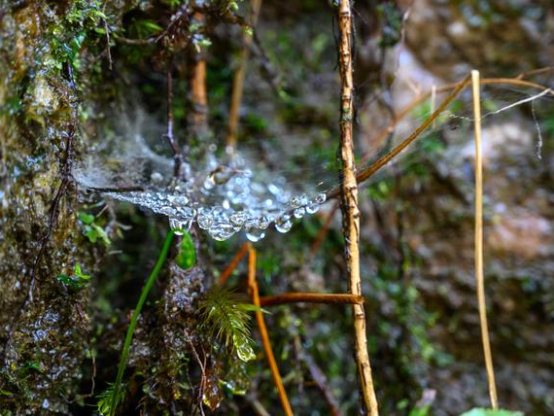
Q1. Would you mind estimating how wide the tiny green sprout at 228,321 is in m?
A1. 0.009

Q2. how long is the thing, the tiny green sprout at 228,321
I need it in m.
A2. 0.014

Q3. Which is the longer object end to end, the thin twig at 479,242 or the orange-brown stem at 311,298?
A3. thin twig

